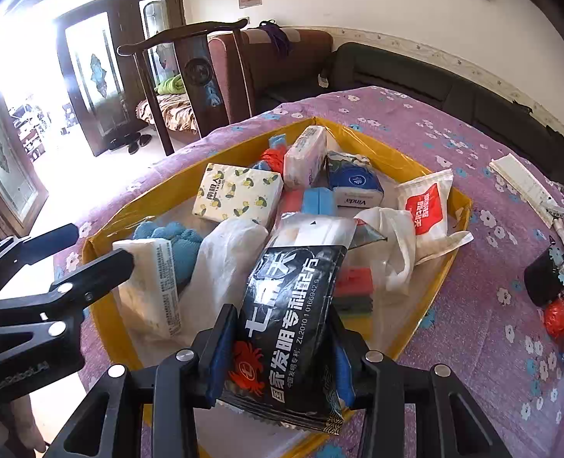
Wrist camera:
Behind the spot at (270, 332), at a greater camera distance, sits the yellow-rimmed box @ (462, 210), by 106 millimetres.
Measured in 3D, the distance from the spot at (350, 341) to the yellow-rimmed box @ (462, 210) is 212 millimetres.
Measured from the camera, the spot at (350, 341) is 80 millimetres away.
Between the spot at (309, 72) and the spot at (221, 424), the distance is 1771 millimetres.
